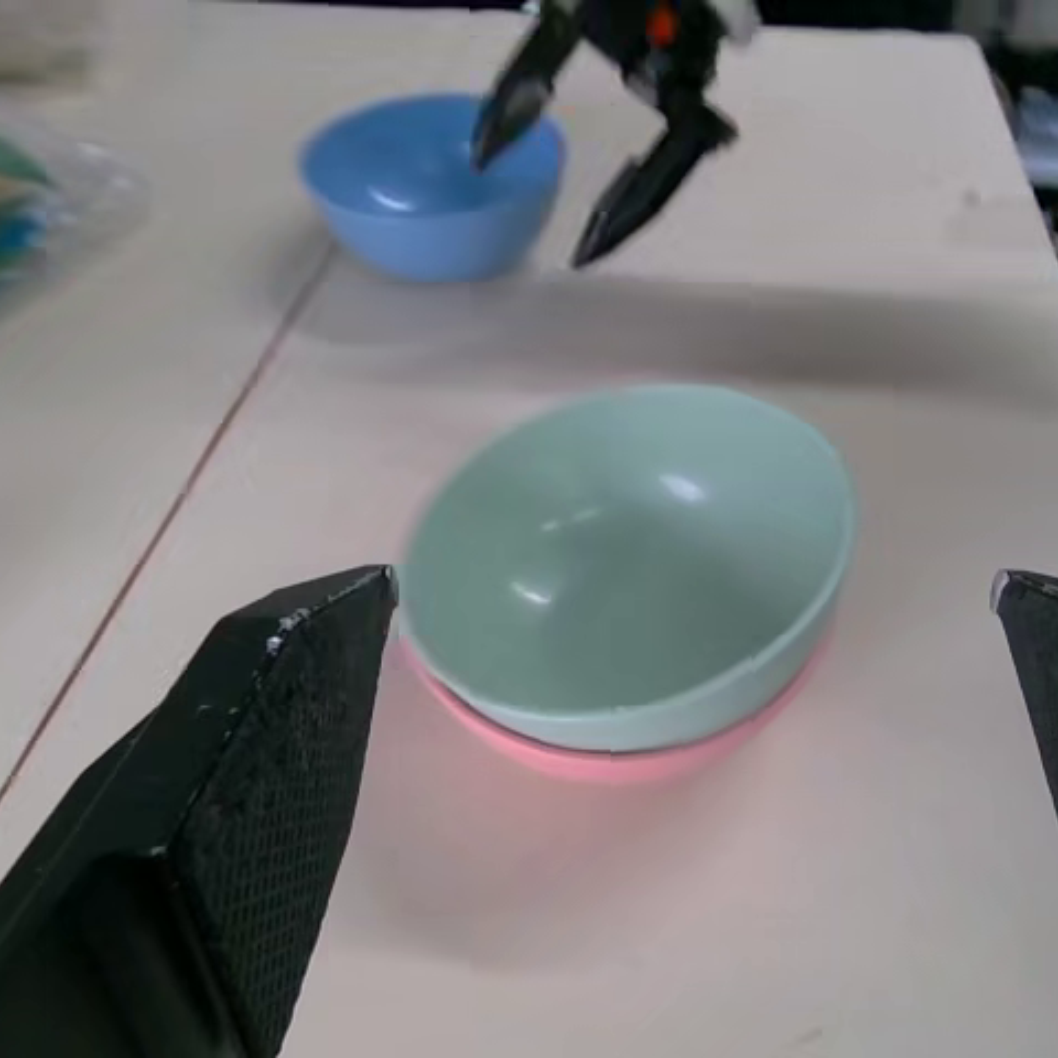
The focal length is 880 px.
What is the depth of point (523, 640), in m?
0.28
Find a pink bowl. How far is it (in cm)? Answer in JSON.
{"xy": [613, 770], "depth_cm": 22.2}
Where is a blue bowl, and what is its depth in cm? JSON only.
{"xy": [397, 188], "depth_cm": 42.9}
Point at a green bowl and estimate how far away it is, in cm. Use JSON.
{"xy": [622, 578], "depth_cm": 30.0}
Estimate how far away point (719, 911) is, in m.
0.23
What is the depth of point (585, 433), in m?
0.30
